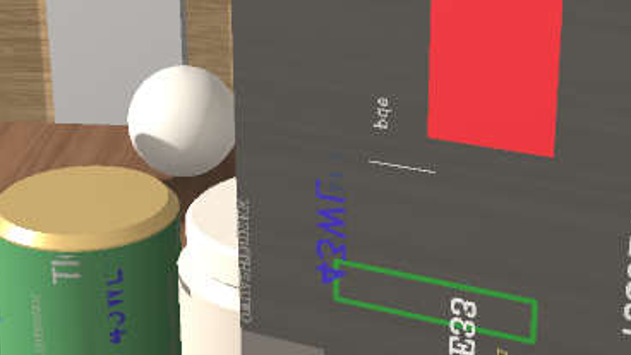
- Which is closest to the camera between the can @ x=90, y=323 and the surface at x=112, y=96? Answer in a sentence.
- In this photo, of the can @ x=90, y=323 and the surface at x=112, y=96, the one closer to the camera is the can @ x=90, y=323.
- Find the depth of the surface at x=72, y=316. (in m) Answer in a sentence.
- The distance from the camera to the surface at x=72, y=316 is 0.588 m.
- Okay, the surface at x=107, y=105 versus the surface at x=357, y=107: which one's closer to the camera? Answer in a sentence.
- Of the surface at x=357, y=107 and the surface at x=107, y=105, the one nearer the lens is the surface at x=357, y=107.
- Quick one: depth of the surface at x=415, y=72? (in m) Tell me briefly.
- The surface at x=415, y=72 sits 0.308 m from the camera.
- The surface at x=201, y=323: less than 1 m from camera? (Y/N)
- Y
